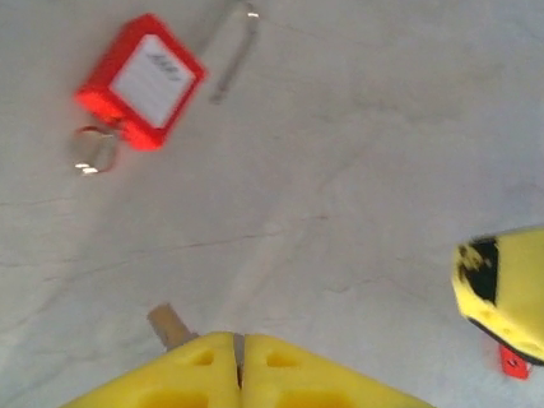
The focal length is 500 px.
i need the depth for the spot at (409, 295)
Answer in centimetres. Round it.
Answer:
39 cm.
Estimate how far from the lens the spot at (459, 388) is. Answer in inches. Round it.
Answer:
18 in.
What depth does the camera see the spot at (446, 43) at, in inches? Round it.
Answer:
16 in.
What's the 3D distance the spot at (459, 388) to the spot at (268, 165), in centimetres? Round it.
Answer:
30 cm.
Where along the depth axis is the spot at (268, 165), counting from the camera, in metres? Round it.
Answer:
0.28 m.
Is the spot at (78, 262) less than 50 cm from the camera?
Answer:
Yes.
